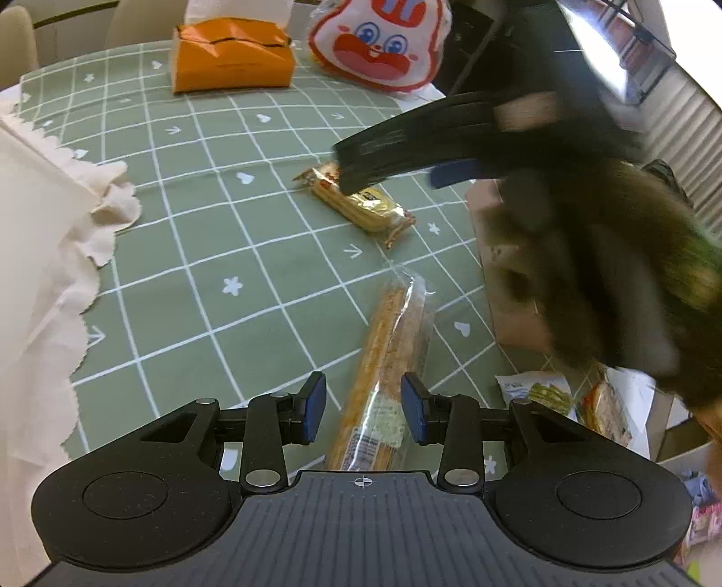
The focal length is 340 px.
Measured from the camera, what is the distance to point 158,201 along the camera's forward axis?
0.217 meters

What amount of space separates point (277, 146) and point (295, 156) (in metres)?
0.022

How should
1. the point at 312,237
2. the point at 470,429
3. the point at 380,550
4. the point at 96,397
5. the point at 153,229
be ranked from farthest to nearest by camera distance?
1. the point at 312,237
2. the point at 153,229
3. the point at 96,397
4. the point at 470,429
5. the point at 380,550

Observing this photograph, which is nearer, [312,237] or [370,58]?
[312,237]

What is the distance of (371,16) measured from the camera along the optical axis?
34.9 centimetres

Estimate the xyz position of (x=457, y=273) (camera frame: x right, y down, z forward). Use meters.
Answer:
(0.085, -0.022, 0.293)

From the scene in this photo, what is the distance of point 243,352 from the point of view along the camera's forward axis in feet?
0.620

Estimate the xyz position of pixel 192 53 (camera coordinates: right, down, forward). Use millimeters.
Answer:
(-183, -264, 259)

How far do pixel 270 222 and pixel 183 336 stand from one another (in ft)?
0.362

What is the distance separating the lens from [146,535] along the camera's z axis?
38mm

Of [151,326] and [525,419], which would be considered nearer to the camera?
[525,419]

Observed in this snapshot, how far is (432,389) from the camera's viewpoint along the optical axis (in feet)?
0.730

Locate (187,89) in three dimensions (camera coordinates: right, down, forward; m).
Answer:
(-0.198, -0.238, 0.293)

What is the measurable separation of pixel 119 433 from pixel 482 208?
1.196 ft

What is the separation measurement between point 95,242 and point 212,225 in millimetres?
90

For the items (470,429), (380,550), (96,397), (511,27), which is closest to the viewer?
(380,550)

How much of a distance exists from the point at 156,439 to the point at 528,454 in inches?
3.58

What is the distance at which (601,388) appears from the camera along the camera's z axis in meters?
0.265

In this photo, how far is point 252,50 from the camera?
29.8 centimetres

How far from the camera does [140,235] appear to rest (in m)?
0.198

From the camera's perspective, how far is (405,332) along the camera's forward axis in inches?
8.39

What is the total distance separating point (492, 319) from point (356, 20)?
0.429 meters
